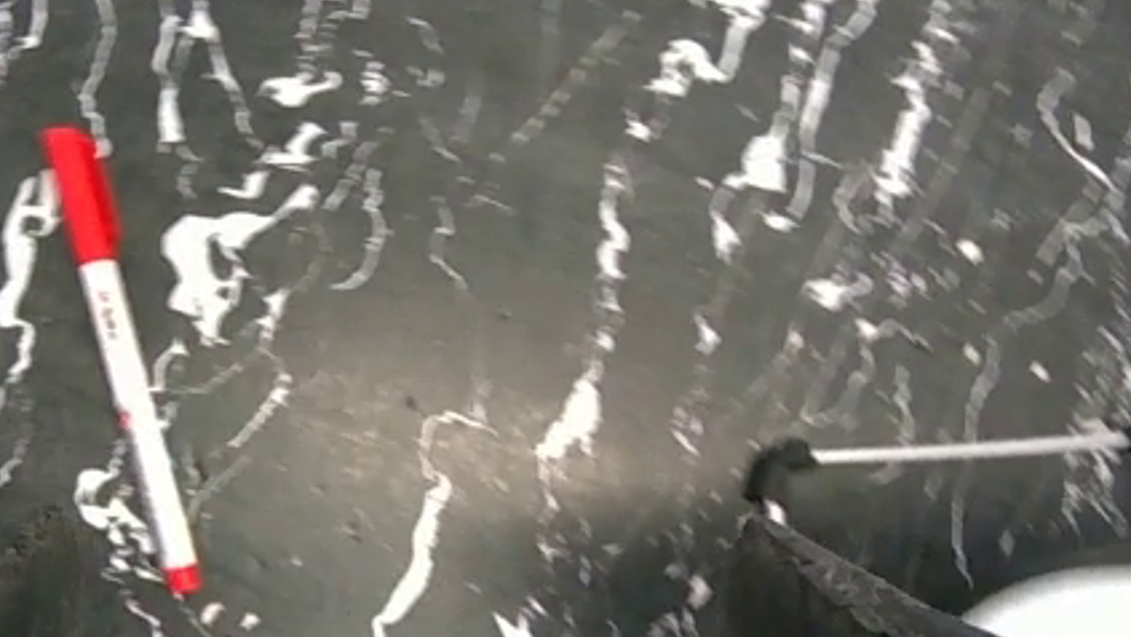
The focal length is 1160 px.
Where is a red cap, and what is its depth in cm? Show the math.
Position in the image: (86, 204)
Endpoints: (68, 130), (101, 257)
Apparent size = sqrt((101 - 68)^2 + (257 - 130)^2) = 131 px
True size ≈ 3.9 cm
Depth = focal length * true size / apparent size = 1160 * 3.9 / 131 = 34.5 cm
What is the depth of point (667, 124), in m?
0.382
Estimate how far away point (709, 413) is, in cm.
37.7
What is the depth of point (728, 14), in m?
0.389
